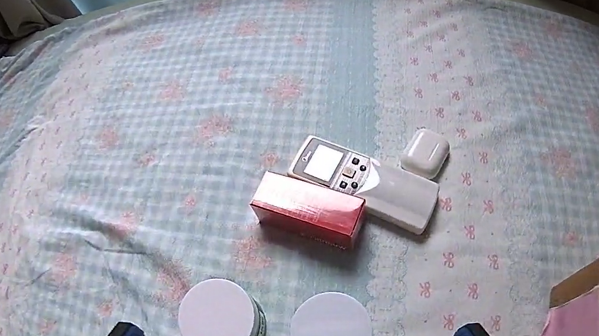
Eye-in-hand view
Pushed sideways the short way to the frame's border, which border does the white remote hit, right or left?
Right
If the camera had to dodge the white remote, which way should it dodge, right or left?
Left
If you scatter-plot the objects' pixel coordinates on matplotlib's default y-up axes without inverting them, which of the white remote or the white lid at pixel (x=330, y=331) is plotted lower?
The white remote
